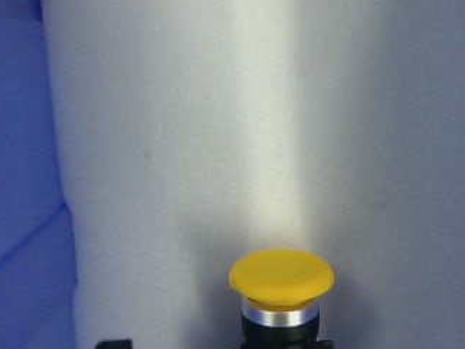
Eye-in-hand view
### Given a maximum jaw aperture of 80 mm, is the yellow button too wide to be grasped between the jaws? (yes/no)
no

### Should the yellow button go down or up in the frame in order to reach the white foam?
up

